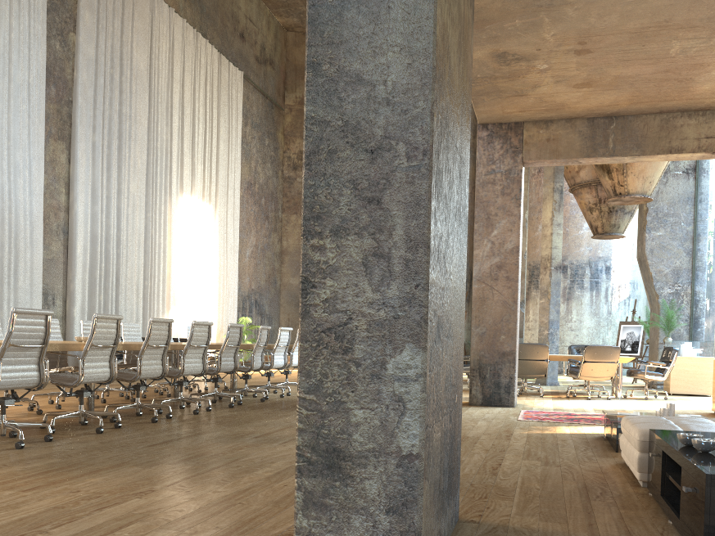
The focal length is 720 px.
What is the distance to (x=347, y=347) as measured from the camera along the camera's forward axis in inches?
95.0

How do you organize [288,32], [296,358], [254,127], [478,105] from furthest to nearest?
[288,32] > [254,127] > [296,358] > [478,105]

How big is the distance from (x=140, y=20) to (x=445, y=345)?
15.8m

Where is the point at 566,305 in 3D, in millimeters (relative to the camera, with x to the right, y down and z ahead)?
(6467, 1191, 22561)

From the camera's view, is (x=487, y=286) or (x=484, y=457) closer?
(x=484, y=457)

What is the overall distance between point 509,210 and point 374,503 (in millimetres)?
8045

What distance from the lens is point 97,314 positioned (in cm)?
599

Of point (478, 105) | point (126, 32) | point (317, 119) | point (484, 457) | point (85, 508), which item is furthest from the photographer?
point (126, 32)

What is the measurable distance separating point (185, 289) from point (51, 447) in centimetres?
1326

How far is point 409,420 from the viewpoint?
233 cm

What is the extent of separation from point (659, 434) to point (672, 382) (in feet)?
33.9

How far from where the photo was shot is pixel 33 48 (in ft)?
42.8

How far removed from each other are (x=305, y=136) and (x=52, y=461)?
3.19m

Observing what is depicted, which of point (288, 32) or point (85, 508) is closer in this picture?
point (85, 508)

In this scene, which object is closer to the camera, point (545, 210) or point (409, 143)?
point (409, 143)

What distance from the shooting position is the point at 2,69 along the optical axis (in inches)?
484

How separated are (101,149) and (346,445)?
1379cm

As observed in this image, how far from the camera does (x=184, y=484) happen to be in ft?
12.9

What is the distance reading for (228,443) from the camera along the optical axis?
18.4 ft

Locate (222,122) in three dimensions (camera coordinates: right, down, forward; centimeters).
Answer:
(-376, -400, 2053)

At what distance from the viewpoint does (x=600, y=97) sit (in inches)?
358

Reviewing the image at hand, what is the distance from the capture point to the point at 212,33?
67.1 ft

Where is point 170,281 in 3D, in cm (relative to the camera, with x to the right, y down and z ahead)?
(-452, 32, 1740)
